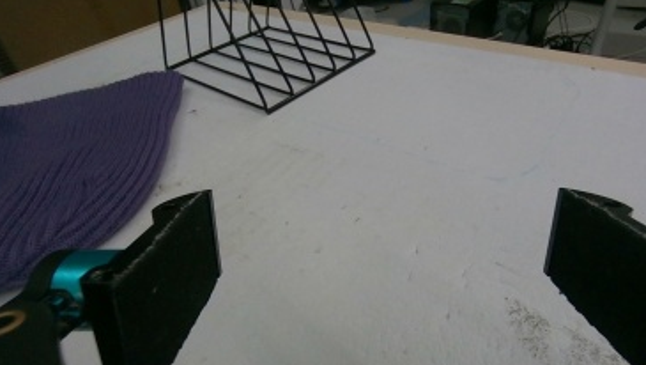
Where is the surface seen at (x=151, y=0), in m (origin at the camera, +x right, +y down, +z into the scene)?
(-0.780, -0.828, 1.806)

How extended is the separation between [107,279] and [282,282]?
15.2 cm

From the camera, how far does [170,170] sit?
0.306 m

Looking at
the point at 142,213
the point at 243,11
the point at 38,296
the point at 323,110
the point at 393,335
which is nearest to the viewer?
the point at 38,296

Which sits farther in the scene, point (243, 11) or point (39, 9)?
point (39, 9)

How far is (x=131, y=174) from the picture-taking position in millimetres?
298

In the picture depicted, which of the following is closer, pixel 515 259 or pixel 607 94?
pixel 515 259

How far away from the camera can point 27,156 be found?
33.2 centimetres

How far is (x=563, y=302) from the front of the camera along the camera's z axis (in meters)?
0.178

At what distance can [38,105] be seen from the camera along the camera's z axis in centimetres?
40.8

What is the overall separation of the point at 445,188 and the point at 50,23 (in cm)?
195.7

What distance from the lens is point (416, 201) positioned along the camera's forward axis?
24.4 cm

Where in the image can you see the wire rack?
(261, 41)

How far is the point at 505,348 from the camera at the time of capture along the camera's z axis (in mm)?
165

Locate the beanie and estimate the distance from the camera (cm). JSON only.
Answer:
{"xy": [57, 167], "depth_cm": 31.4}

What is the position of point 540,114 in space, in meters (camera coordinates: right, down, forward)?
(0.175, -0.055, 0.302)

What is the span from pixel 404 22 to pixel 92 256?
257.7cm

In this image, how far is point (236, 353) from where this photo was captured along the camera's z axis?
0.596ft

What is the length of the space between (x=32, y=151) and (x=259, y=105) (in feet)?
0.640
